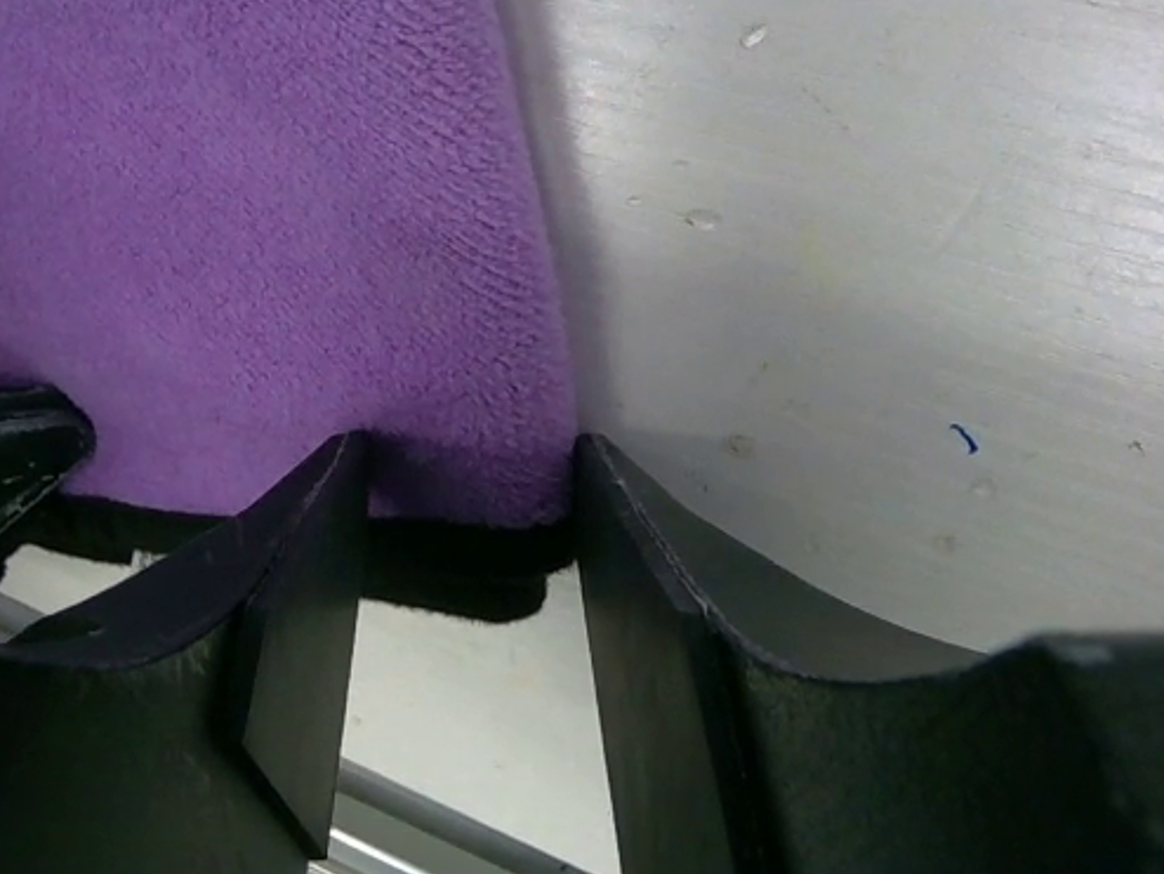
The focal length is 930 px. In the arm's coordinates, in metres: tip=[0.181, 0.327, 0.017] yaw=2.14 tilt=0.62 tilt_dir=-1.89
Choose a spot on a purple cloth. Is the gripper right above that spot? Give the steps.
Purple cloth: pixel (142, 48)
Where the gripper would land: (471, 457)
Offset right in the image ≈ -0.048 m
Offset up in the image ≈ 0.062 m
Image right, in the arm's axes = (cos(yaw), sin(yaw)) = (cos(2.14), sin(2.14)) = (-0.539, 0.842)
Image up, in the arm's axes = (-sin(yaw), cos(yaw)) = (-0.842, -0.539)
Move = offset right × image right + offset up × image up = -0.048 × (-0.539, 0.842) + 0.062 × (-0.842, -0.539) = (-0.026, -0.074) m
New position = tip + move = (0.181, 0.327) + (-0.026, -0.074) = (0.155, 0.253) m
Length of the move = √((-0.026)² + (-0.074)²) = 0.078 m
Lined up (within 0.02 m)? 0.078 ≥ 0.02, so no
